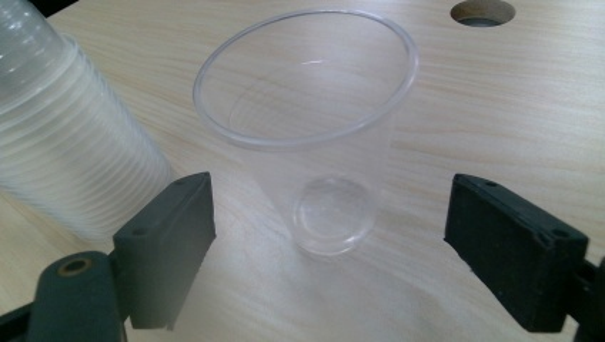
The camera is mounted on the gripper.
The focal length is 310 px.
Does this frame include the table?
yes

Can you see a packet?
no

